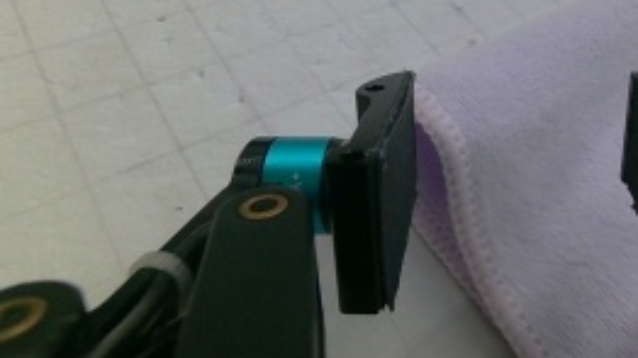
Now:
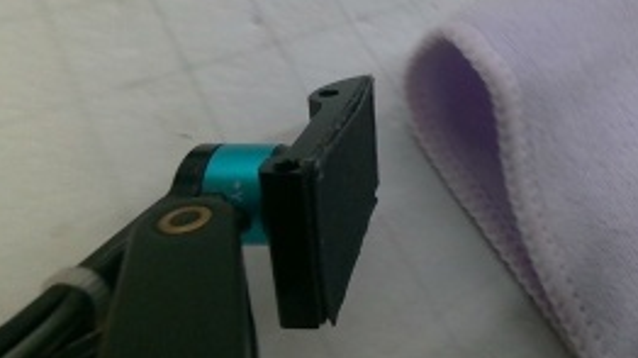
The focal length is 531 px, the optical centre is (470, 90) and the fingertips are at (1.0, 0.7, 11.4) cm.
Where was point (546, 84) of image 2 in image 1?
[497, 140]
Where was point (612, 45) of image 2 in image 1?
[578, 86]
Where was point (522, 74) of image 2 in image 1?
[471, 133]
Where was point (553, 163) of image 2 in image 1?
[505, 209]
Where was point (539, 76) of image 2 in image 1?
[489, 134]
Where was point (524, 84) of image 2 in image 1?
[473, 142]
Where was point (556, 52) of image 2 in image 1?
[511, 105]
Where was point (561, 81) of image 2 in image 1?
[514, 135]
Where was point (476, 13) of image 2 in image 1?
[433, 74]
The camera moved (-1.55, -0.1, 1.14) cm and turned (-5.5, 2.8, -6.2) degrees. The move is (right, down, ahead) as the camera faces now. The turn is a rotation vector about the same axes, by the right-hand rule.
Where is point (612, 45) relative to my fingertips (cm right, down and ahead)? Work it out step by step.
In image 1: (578, 86)
Lens distortion: small
With the camera's turn undone = (578, 86) rotated by (5.5, -2.8, 6.2) degrees = (554, 45)
Parallax in x = 554 − 612 = -58 px
Pixels from centre = 554 − 470 = 84 px
Depth = (focal length × move right − pixels from centre × move ahead) / parallax = (531 × (-1.55) − 84 × 1.14) / (-58) = (-823.05 − 95.76) / (-58) = -918.81 / (-58) = 15.8 cm
Right of the camera = (x − centre x) × depth / focal length = (612 − 470) × 15.8 / 531 = 4.2 cm
Down from the camera = (y − centre y) × depth / focal length = (45 − 90) × 15.8 / 531 = -1.3 cm
From the fingertips = (right, down, depth) − fingertips = (4.2, -1.3, 15.8) − (1.0, 0.7, 11.4) = (3.2, -2.0, 4.4) cm
Would closing now pinch that exact spot? no
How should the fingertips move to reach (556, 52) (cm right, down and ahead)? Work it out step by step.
In image 1: (511, 105)
Lens distortion: small
With the camera's turn undone = (511, 105) rotated by (5.5, -2.8, 6.2) degrees = (486, 57)
Parallax in x = 486 − 556 = -70 px
Pixels from centre = 486 − 470 = 16 px
Depth = (focal length × move right − pixels from centre × move ahead) / parallax = (531 × (-1.55) − 16 × 1.14) / (-70) = (-823.05 − 18.24) / (-70) = -841.29 / (-70) = 12.0 cm
Right of the camera = (x − centre x) × depth / focal length = (556 − 470) × 12.0 / 531 = 1.9 cm
Down from the camera = (y − centre y) × depth / focal length = (52 − 90) × 12.0 / 531 = -0.9 cm
From the fingertips = (right, down, depth) − fingertips = (1.9, -0.9, 12.0) − (1.0, 0.7, 11.4) = (0.9, -1.6, 0.6) cm
Would closing now pinch that exact spot? maybe
